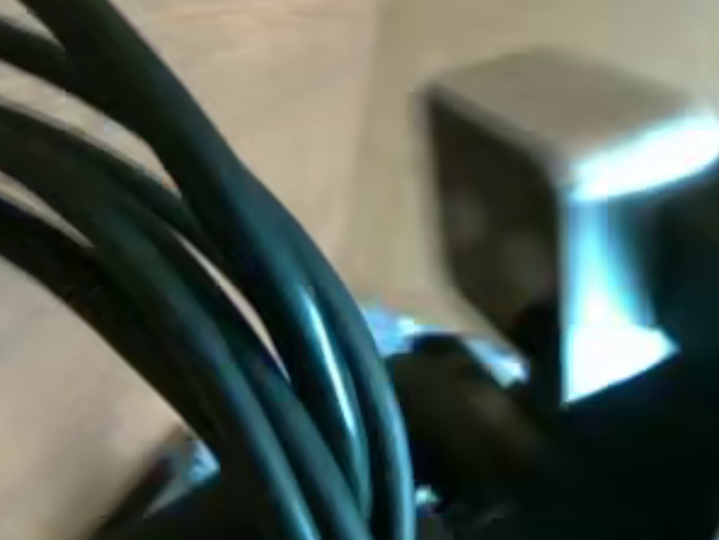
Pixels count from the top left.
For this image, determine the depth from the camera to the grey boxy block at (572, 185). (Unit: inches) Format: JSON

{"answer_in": 3.6}

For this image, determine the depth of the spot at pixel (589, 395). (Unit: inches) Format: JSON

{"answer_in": 4.3}

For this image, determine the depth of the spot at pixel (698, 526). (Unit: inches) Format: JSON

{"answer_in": 4.7}

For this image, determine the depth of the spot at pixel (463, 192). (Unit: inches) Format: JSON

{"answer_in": 4.6}

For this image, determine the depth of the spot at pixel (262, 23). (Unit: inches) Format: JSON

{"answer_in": 22.4}

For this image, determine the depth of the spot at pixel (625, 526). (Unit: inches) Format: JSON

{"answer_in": 4.9}

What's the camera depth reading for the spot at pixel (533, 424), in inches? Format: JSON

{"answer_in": 5.6}

